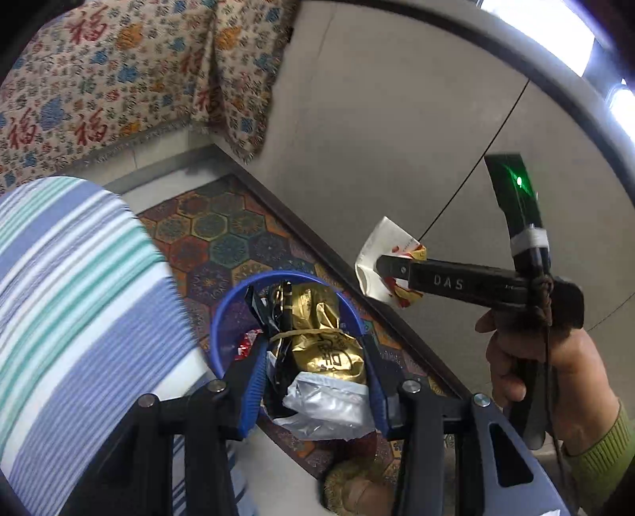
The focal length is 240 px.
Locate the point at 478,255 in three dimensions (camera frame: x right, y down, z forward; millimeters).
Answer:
(321, -36, 387)

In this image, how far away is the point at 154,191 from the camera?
0.78m

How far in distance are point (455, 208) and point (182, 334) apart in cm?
45.7

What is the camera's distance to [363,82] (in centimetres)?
36.8

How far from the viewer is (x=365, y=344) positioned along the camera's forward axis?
105 millimetres

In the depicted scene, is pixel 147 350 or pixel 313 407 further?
pixel 147 350

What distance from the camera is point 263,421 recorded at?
0.46 metres

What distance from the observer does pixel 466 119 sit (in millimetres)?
278

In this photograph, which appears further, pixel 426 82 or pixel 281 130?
pixel 281 130

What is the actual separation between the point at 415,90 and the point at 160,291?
0.47 m

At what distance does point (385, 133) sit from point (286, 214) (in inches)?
17.76

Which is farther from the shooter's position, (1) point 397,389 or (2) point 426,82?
(2) point 426,82

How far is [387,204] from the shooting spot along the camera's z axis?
1.618 ft

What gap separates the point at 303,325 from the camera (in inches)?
4.24

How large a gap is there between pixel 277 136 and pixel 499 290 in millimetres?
686

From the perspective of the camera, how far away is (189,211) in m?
0.77

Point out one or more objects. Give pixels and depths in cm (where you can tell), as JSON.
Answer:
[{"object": "cup", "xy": [377, 254], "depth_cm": 20.9}, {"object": "blue plastic basket", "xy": [222, 318], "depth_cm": 35.8}, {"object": "patterned cloth", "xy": [119, 72]}, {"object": "grey cabinet wall", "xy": [397, 139], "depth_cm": 39.6}]

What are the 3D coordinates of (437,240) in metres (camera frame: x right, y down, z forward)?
(0.255, -0.067, 0.445)
